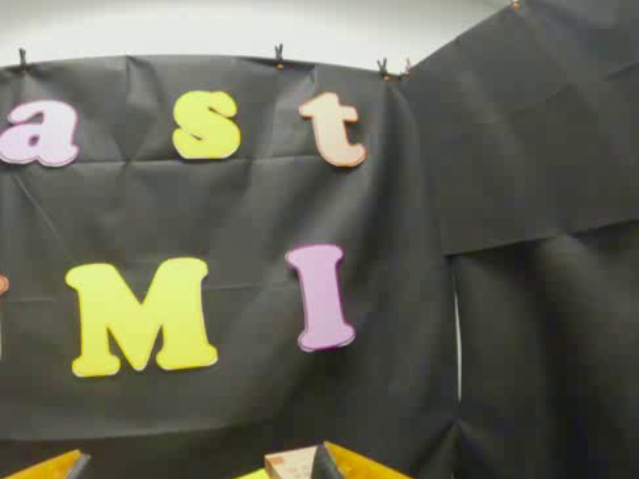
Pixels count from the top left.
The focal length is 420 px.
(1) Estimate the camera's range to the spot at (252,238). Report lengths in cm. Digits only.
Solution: 109.3
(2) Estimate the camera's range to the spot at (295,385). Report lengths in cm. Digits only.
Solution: 103.1
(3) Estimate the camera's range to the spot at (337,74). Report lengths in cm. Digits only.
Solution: 133.9
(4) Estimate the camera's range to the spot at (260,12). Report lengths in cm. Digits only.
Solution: 135.2
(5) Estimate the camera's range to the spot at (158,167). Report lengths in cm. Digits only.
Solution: 105.4
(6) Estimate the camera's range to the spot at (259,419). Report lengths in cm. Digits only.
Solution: 96.9
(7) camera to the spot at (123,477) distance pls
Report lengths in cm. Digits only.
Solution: 78.4
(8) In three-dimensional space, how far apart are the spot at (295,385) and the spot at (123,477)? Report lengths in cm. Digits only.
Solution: 51.8
